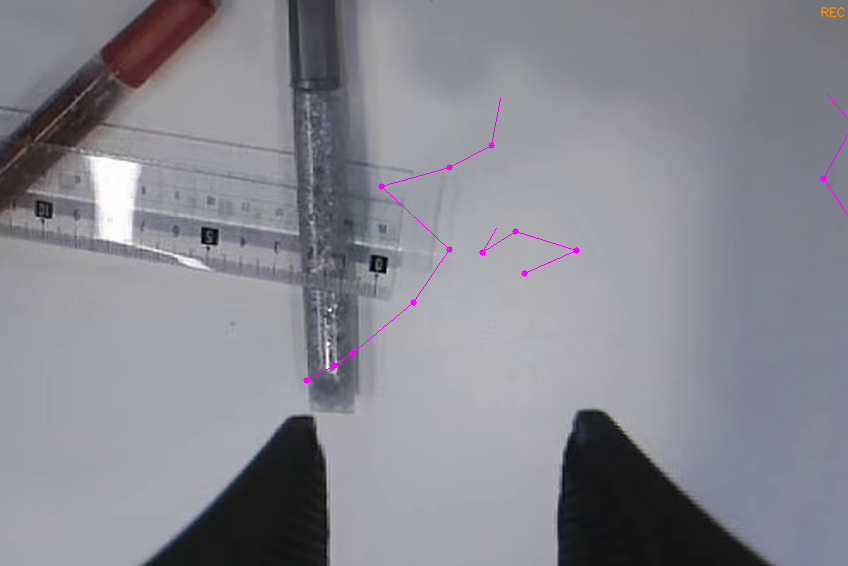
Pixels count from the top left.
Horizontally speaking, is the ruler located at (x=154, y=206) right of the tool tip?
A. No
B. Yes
A

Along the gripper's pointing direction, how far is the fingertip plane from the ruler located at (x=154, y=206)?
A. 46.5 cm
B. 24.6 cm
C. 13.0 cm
C

